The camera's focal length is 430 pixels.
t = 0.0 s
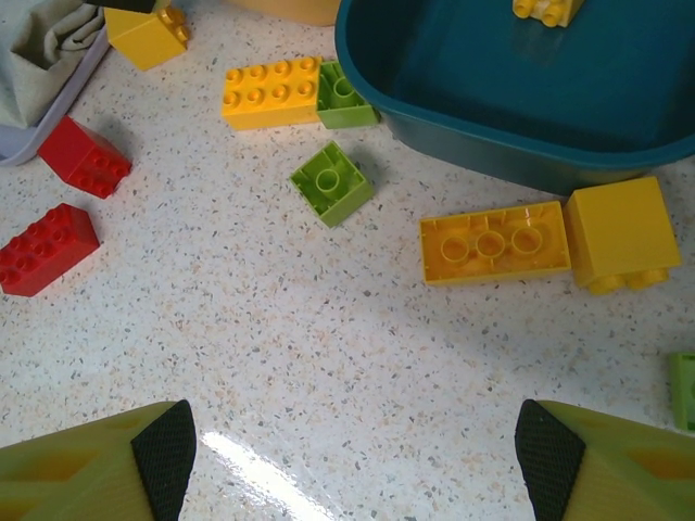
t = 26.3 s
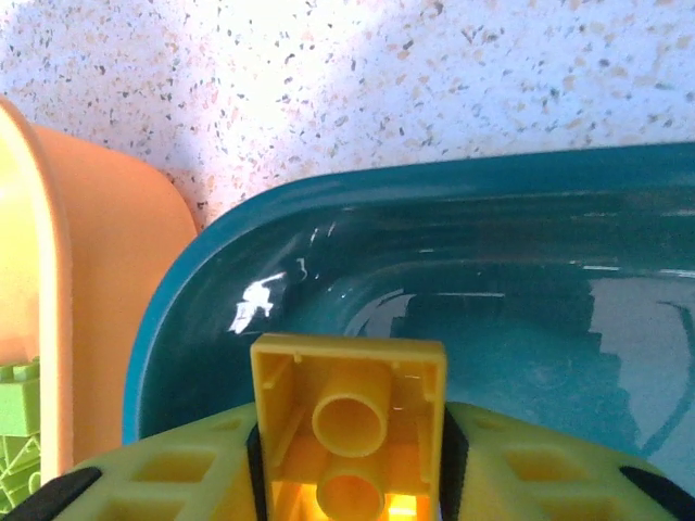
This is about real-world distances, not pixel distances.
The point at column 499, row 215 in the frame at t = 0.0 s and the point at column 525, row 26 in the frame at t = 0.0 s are 11.5 centimetres apart.
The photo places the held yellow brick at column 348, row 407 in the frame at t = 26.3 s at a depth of 7.9 centimetres.
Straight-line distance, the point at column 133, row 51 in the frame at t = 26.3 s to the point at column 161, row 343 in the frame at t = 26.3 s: 14.5 centimetres.
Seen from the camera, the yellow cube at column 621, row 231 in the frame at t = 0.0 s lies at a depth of 17.2 centimetres.
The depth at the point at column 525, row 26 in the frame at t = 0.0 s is 23.0 centimetres.
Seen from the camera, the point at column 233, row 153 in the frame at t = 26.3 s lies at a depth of 15.5 centimetres.
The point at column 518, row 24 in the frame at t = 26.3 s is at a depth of 11.7 centimetres.
